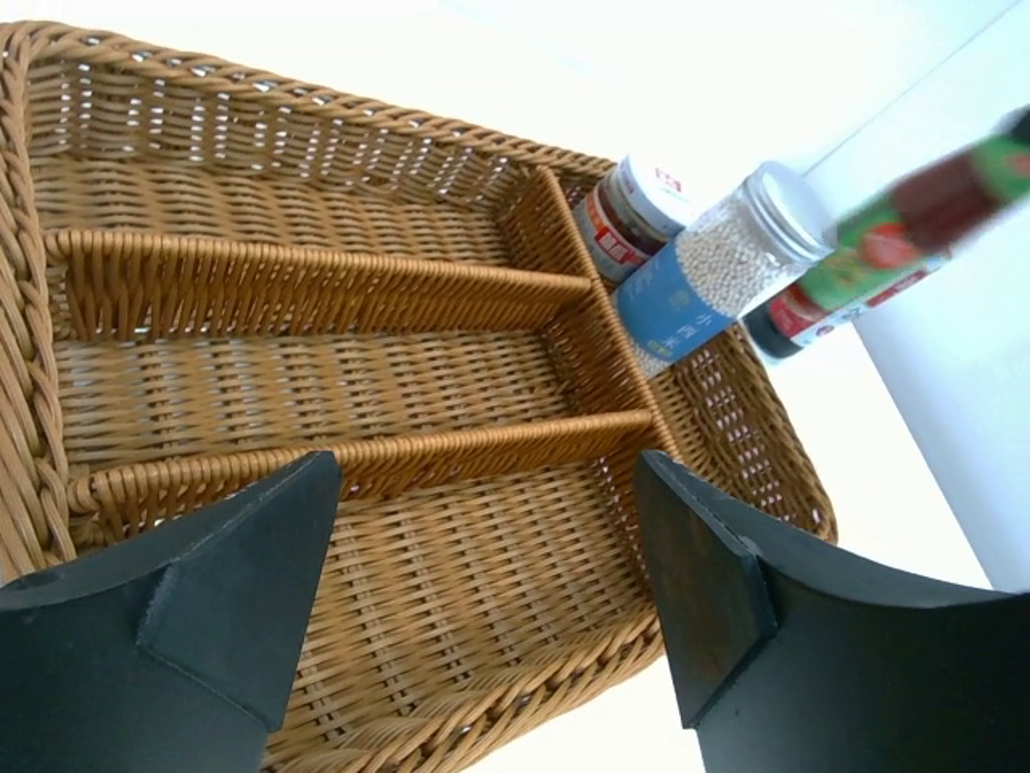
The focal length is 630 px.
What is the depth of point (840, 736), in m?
0.06
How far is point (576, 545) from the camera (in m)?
0.32
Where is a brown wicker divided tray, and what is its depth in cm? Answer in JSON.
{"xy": [263, 266], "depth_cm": 23.9}
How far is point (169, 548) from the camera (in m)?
0.09
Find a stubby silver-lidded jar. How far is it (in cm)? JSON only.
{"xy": [766, 232], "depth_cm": 30.6}
